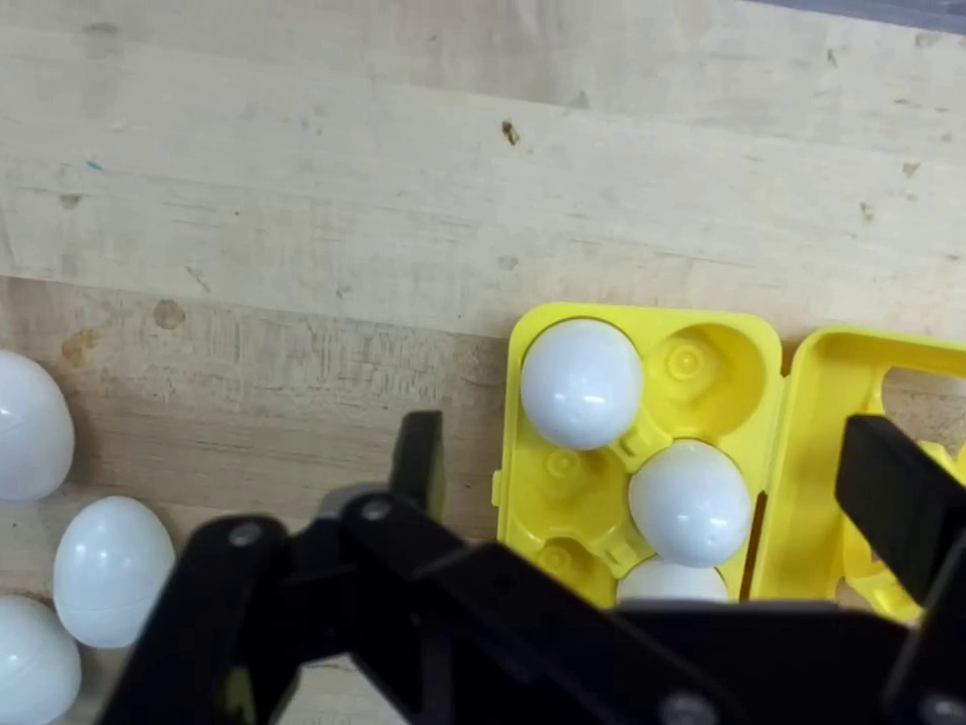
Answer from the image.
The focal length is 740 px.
To pick up the egg seen at 582,384, how wide is it across? Measure in millimeters. Digits only. -> 44
What's the straight distance from the bench seen at 279,151 over to the tray seen at 712,389? Measure in millimeters. Digits only. -> 194
How much distance separates the camera from the tray seen at 712,389? Measure in millimeters. Digits only. -> 303
